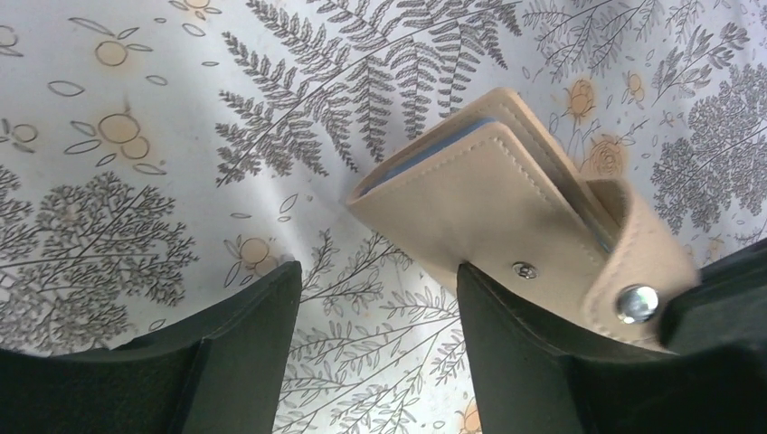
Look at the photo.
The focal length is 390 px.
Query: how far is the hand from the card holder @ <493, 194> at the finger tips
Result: 5.5 centimeters.
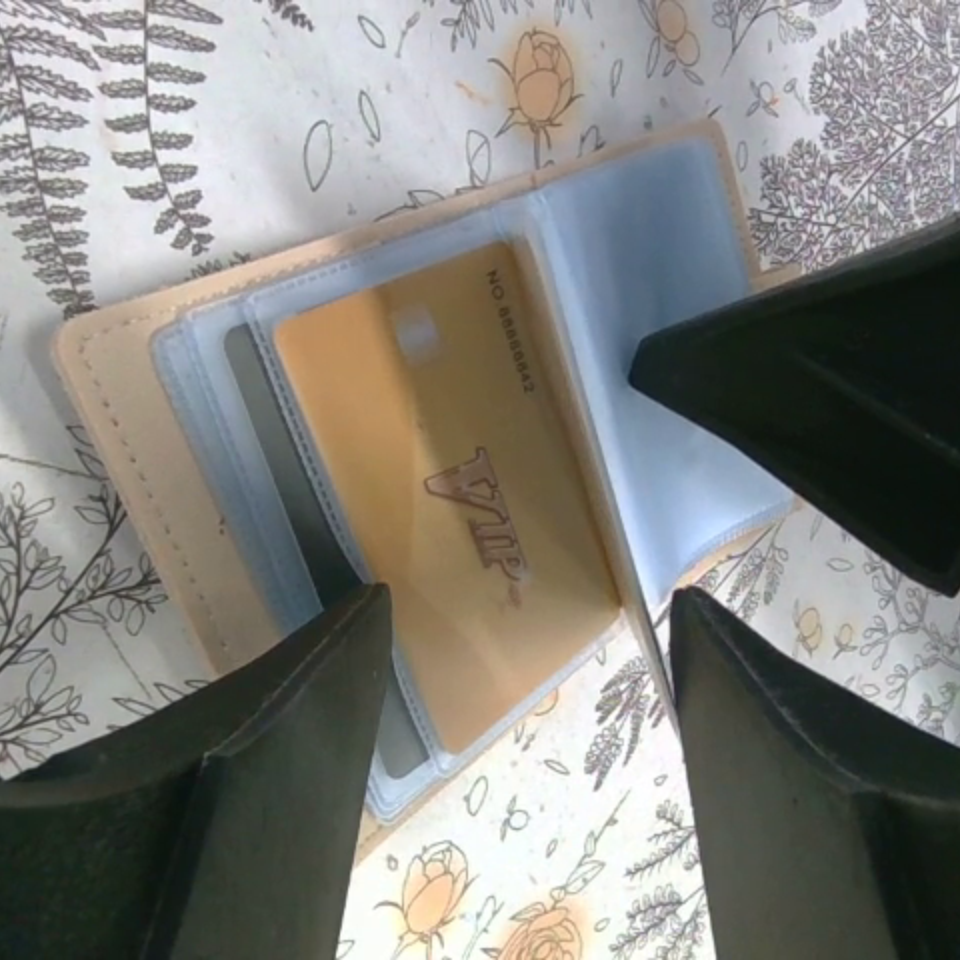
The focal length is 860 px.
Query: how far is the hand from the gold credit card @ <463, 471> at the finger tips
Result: 3.6 centimeters.
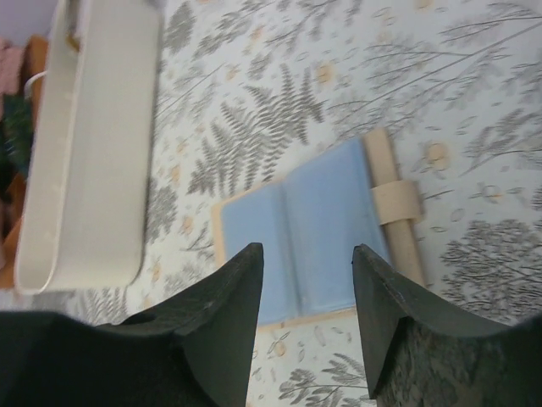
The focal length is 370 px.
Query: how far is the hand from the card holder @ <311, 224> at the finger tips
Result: 8.3 centimeters.
